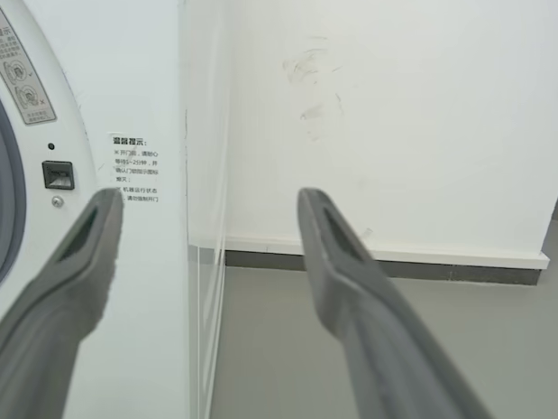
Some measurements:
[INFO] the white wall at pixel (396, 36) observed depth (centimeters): 83.9
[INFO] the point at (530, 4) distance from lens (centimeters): 82.0
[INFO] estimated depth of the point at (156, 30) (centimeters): 24.9
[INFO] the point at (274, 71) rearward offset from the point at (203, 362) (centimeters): 38.4
